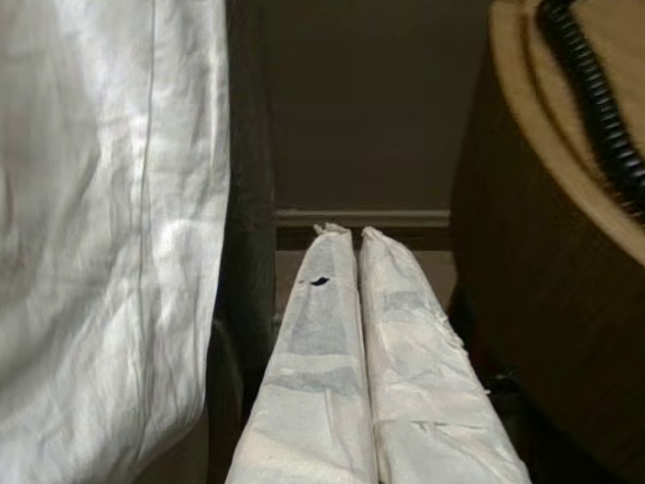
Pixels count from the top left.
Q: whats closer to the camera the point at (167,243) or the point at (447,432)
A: point at (447,432)
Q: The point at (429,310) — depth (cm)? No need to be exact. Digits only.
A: 11
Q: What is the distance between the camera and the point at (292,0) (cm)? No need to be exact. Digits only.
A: 63
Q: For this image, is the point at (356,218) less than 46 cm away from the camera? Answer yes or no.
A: No.
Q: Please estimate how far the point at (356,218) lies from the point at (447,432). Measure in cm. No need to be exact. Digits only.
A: 82
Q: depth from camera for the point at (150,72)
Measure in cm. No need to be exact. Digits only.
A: 27
